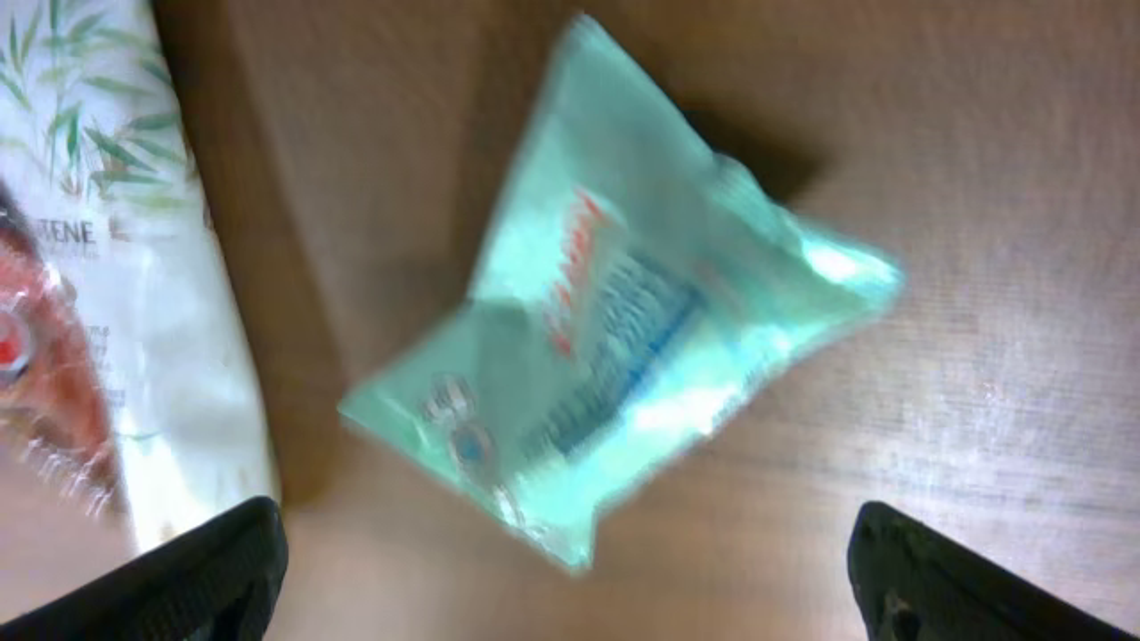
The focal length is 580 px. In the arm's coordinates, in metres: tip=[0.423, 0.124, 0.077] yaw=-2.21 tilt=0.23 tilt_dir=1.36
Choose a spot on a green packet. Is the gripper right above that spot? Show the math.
Green packet: pixel (659, 291)
Going straight down, the gripper lands at: (601, 393)
Offset right in the picture ≈ 0.010 m
Offset up in the picture ≈ 0.024 m
Picture right, in the arm's axes = (cos(yaw), sin(yaw)) = (cos(-2.21), sin(-2.21)) = (-0.597, -0.803)
Picture up, in the arm's axes = (-sin(yaw), cos(yaw)) = (0.803, -0.597)
Move = offset right · picture right + offset up · picture up = 0.010 · (-0.597, -0.803) + 0.024 · (0.803, -0.597) = (0.013, -0.022) m
Goal = tip + move = (0.423, 0.124) + (0.013, -0.022) = (0.436, 0.102) m
Distance to move = √(0.013² + (-0.022)²) = 0.026 m
Lined up (within 0.02 m)? 0.026 ≥ 0.02, so no
